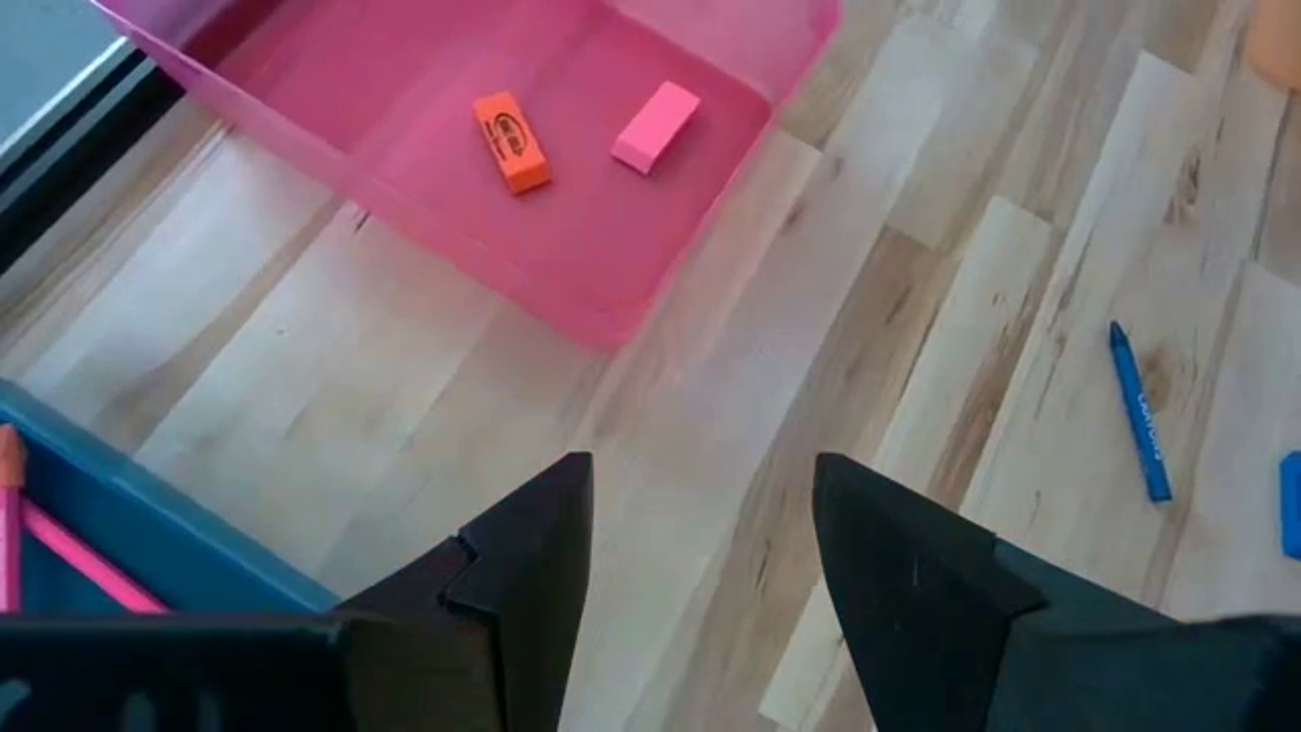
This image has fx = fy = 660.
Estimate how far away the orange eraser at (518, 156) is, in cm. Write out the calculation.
Physical size: about 5.2 cm
Edge pixels: (491, 95), (534, 190)
Size in pixels = sqrt((534 - 491)^2 + (190 - 95)^2) = 104 px
Distance = focal length * physical size / size in pixels = 660 * 5.2 / 104 = 33.0 cm
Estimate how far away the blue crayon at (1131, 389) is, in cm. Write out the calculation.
Physical size: about 9.0 cm
Edge pixels: (1113, 321), (1162, 502)
Size in pixels = sqrt((1162 - 1113)^2 + (502 - 321)^2) = 188 px
Distance = focal length * physical size / size in pixels = 660 * 9.0 / 188 = 31.6 cm
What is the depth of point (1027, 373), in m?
0.32
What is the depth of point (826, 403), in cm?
30.3
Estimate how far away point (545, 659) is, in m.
0.07
